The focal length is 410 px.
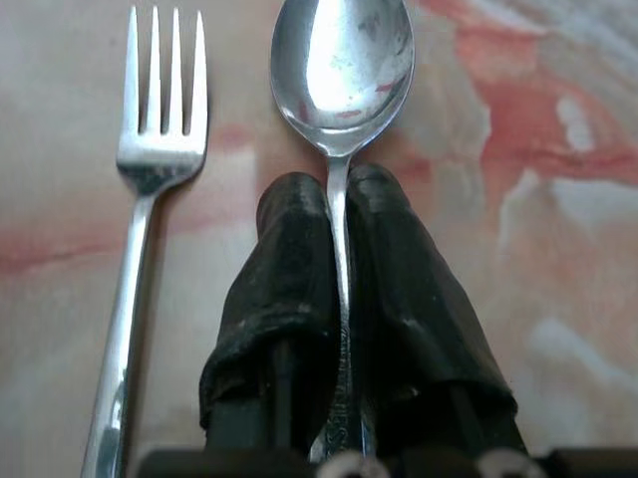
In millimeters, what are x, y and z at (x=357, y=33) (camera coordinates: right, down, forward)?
(11, -60, 120)

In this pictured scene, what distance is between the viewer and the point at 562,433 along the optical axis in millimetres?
94

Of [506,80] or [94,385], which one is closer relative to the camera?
[94,385]

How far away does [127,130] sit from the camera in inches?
4.33

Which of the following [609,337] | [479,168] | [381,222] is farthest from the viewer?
[479,168]

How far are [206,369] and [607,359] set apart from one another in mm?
101

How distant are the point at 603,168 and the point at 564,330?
0.064 metres

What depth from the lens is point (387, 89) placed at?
0.122 meters

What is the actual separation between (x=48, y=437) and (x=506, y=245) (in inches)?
4.64

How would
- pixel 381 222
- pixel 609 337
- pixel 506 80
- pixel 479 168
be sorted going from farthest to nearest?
pixel 506 80, pixel 479 168, pixel 609 337, pixel 381 222

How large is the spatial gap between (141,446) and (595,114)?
17.6 centimetres

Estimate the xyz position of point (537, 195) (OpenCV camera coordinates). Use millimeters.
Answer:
(68, -12, 126)

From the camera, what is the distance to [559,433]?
0.307 ft

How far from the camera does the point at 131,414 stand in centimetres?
8.2

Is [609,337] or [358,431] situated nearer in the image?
[358,431]

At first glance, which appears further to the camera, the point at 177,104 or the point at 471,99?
the point at 471,99

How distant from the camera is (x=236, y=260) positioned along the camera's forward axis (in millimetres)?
100

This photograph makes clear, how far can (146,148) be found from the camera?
0.108 meters

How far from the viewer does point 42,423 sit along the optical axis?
80 mm

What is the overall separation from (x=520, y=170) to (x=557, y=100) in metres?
0.042

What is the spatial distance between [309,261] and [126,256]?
0.170 ft

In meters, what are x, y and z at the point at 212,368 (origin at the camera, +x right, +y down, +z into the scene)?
(-0.016, 0.020, 0.062)

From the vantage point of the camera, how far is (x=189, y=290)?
0.312ft
